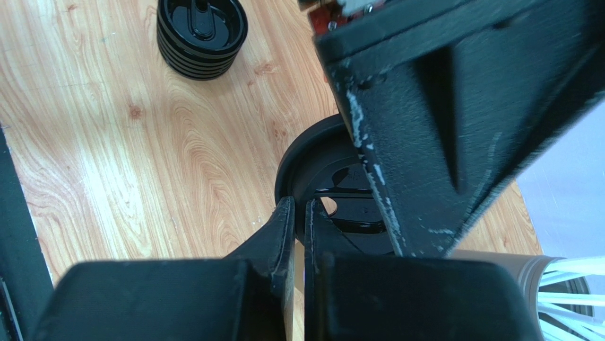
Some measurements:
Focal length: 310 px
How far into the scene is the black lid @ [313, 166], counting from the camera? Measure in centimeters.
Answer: 13.5cm
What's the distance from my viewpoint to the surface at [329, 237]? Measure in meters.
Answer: 0.093m
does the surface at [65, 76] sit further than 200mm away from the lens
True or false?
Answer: true
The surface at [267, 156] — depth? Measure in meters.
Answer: 0.392m
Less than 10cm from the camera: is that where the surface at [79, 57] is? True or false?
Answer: false
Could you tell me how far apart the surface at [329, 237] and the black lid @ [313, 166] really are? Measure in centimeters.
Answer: 4.7cm
